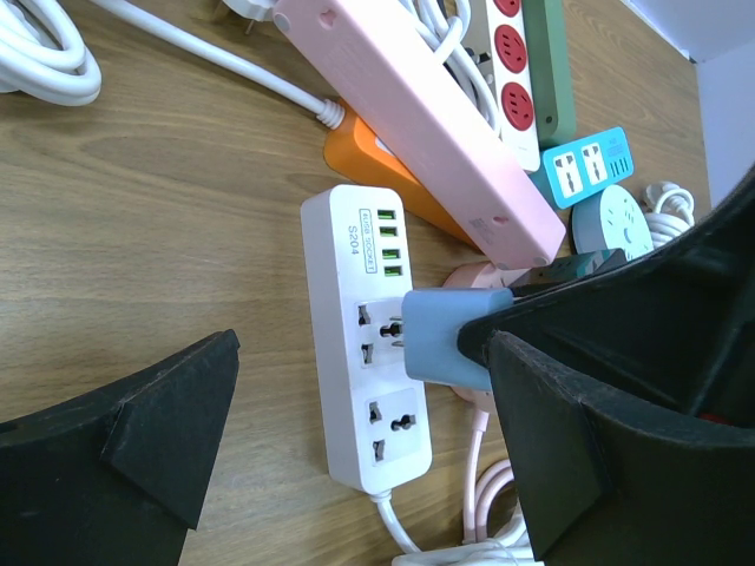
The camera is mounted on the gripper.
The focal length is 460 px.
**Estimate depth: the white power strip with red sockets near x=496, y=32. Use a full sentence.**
The white power strip with red sockets near x=496, y=32 is at a depth of 33 cm.

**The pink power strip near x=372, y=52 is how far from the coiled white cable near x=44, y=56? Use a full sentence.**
Between the coiled white cable near x=44, y=56 and the pink power strip near x=372, y=52, the distance is 12 cm.

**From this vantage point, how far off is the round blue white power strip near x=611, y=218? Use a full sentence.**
From the lens, the round blue white power strip near x=611, y=218 is about 41 cm away.

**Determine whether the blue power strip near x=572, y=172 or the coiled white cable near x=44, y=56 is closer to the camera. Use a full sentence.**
Of the blue power strip near x=572, y=172 and the coiled white cable near x=44, y=56, the one in front from the camera's view is the coiled white cable.

